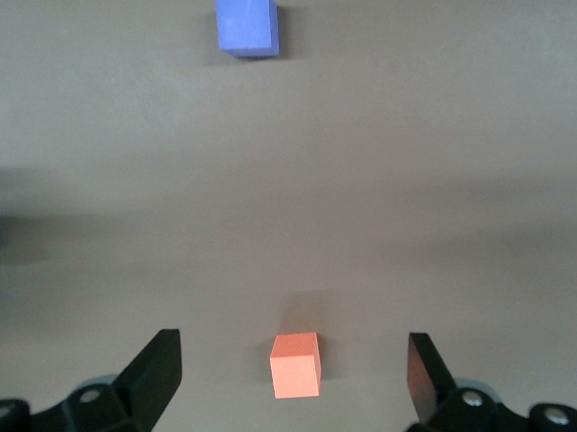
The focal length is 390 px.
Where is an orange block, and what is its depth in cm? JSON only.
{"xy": [295, 362], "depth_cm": 52.2}
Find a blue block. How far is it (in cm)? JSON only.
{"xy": [246, 12], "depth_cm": 42.6}
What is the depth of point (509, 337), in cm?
56.9
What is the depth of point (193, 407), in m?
0.61
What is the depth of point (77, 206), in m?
0.54
